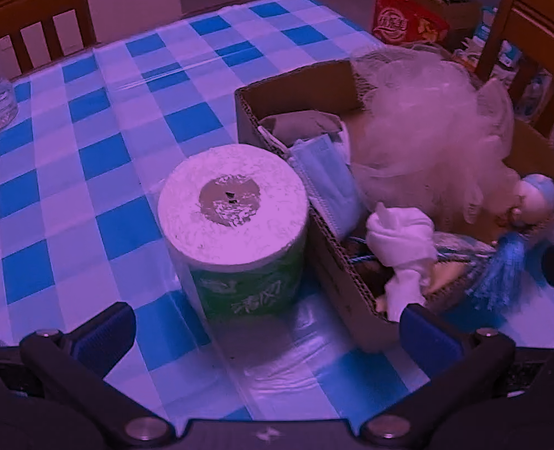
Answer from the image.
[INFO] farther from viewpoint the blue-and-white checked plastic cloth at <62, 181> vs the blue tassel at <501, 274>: The blue-and-white checked plastic cloth.
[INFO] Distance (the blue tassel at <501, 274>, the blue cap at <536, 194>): 11 cm.
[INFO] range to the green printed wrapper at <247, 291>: 26 cm.
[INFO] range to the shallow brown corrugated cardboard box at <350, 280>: 25 cm.
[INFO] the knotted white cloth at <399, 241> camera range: 26 cm.
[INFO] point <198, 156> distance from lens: 28 cm.
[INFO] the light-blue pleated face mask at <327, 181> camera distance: 31 cm.
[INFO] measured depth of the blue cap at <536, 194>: 31 cm.
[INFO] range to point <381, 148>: 29 cm.
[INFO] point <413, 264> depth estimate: 25 cm.
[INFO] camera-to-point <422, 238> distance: 26 cm.
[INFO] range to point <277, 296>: 28 cm.
